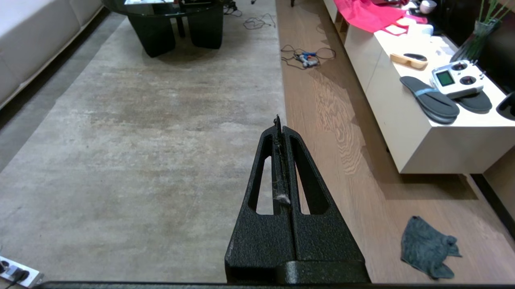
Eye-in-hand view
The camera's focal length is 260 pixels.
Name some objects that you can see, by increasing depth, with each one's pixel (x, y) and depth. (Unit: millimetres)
- black cable: [21, 275]; 924 mm
- black shoe insole: [439, 108]; 926 mm
- black shoe insole: [479, 102]; 962 mm
- white remote controller: [460, 78]; 988 mm
- dark gray cloth: [425, 249]; 1013 mm
- glass vase: [471, 49]; 1080 mm
- gray rug: [139, 171]; 1257 mm
- pink cloth: [364, 15]; 1474 mm
- white sofa: [33, 33]; 1548 mm
- black coffee table: [151, 23]; 1722 mm
- black cable: [297, 52]; 1977 mm
- black cable: [252, 23]; 2272 mm

